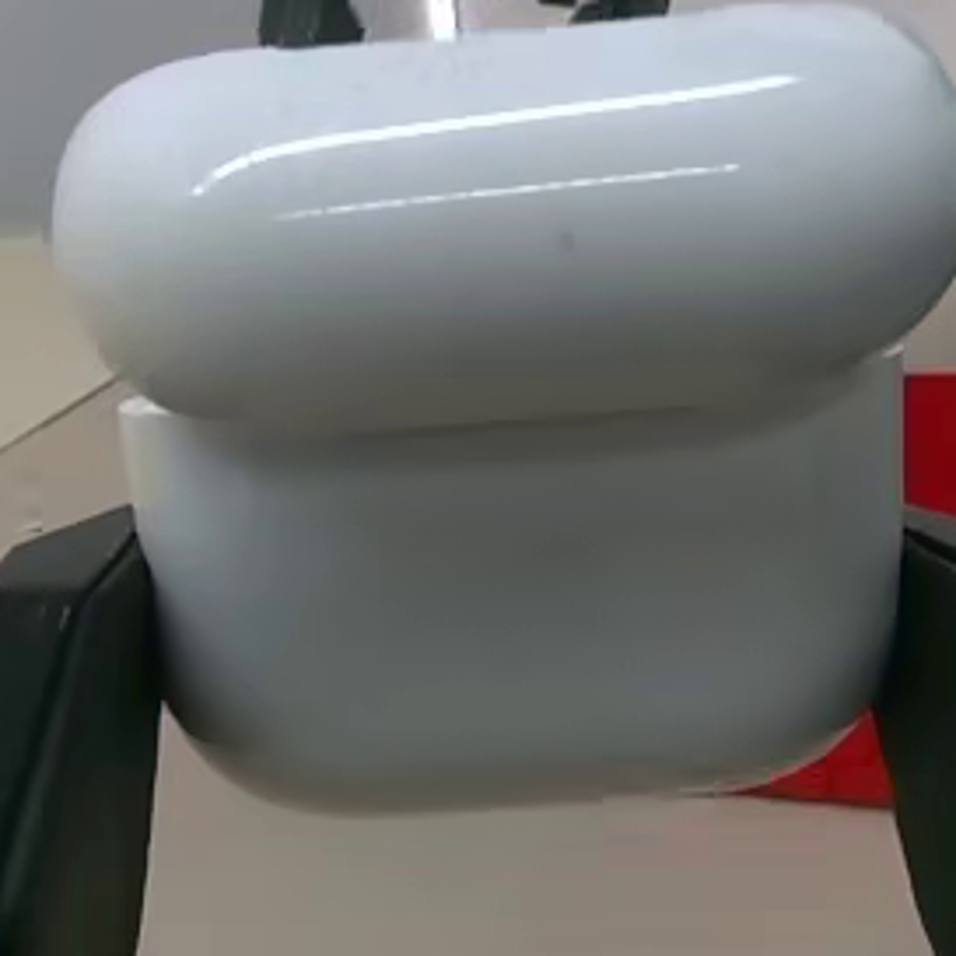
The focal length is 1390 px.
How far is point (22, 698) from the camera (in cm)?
7.2
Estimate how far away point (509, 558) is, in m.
0.08
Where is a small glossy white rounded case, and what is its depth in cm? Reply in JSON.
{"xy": [506, 334], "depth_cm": 7.3}
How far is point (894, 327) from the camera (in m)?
0.07
